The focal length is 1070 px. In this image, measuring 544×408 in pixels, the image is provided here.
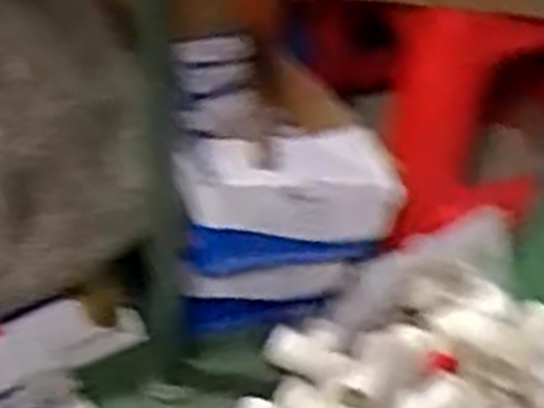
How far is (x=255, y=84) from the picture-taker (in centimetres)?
147.7

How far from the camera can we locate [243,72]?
58.67 inches

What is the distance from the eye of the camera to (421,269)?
143.4 centimetres

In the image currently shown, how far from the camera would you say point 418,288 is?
1.434m

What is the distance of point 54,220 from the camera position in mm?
1175

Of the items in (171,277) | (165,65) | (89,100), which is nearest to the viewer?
(89,100)

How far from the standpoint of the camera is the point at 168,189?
1.227 m

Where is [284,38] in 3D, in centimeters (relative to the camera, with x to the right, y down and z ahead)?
(1.8, -24.9, 162.5)

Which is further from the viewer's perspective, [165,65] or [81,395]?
[165,65]

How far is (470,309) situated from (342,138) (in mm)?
301

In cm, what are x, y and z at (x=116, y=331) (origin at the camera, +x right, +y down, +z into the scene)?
(-19.8, 16.2, 134.4)

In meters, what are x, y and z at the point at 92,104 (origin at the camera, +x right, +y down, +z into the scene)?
(-0.200, -0.111, 1.182)

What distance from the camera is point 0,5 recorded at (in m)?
1.061

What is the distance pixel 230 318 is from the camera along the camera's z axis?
140.0 cm

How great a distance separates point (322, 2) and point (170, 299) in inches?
19.40

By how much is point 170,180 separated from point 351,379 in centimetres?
35.0

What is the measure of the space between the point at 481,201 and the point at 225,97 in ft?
1.275

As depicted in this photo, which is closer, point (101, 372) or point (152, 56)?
point (101, 372)

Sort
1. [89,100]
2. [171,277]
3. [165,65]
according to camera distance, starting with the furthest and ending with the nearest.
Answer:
[165,65] → [171,277] → [89,100]

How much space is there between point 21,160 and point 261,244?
1.014ft

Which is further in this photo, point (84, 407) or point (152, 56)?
point (152, 56)

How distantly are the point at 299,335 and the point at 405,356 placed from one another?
0.135 meters

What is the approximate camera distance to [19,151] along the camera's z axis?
1.134 meters
